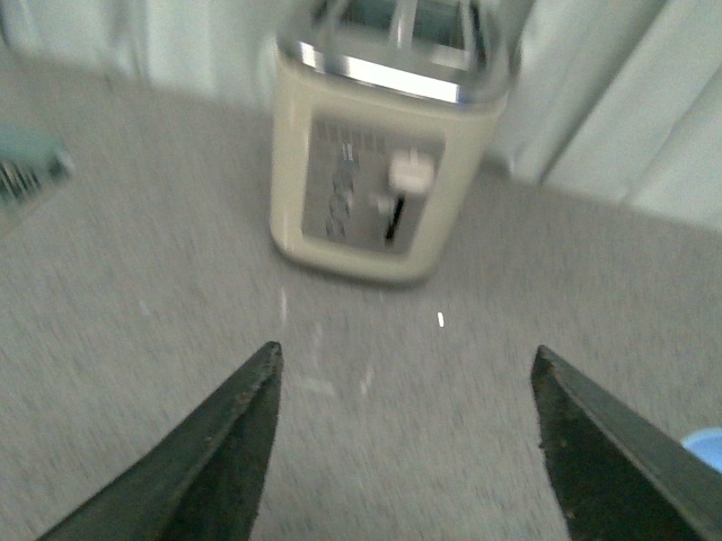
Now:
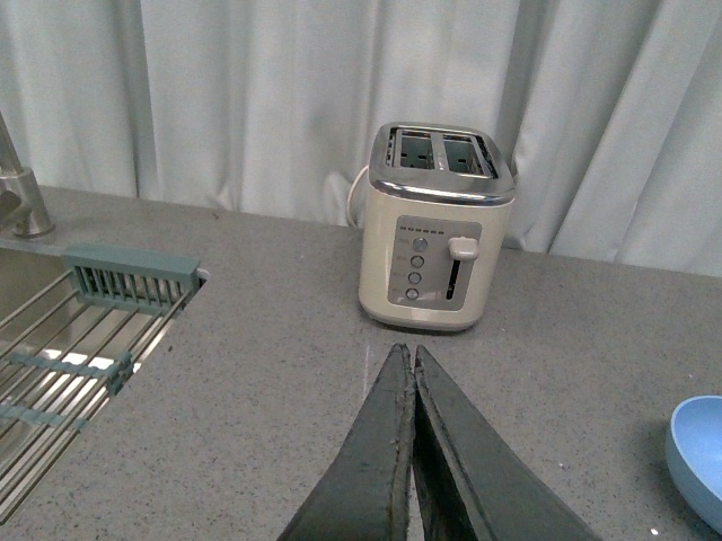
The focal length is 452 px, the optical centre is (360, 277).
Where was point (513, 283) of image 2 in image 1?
[489, 219]
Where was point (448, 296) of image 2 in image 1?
[388, 236]
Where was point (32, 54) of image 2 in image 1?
out of view
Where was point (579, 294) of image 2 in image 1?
[569, 244]
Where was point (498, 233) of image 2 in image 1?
[471, 155]
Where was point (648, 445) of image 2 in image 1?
hidden
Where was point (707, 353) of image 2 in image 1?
[715, 342]
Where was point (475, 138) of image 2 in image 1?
[468, 5]
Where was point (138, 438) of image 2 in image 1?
out of view
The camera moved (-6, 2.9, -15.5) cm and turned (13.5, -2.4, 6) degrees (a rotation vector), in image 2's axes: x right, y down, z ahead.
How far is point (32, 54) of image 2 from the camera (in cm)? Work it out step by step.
Same point in image 1: out of view, so can't triangulate
Depth by eye: about 67.7 cm
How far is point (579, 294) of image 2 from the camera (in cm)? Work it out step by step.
Same point in image 1: (569, 244)
Lens distortion: small
Corrected for the turn = (569, 244) rotated by (-13.5, 2.4, -6) degrees = (594, 328)
Disparity in y = 328 - 294 = 34 px
Pixels from centre = 328 - 277 = 51 px
Depth = (focal length * move down - pixels from centre * move ahead) / disparity = (452 * 2.9 - 51 * (-15.5)) / 34 = (1310.8 - (-790.5)) / 34 = 2101.3 / 34 = 61.8 cm
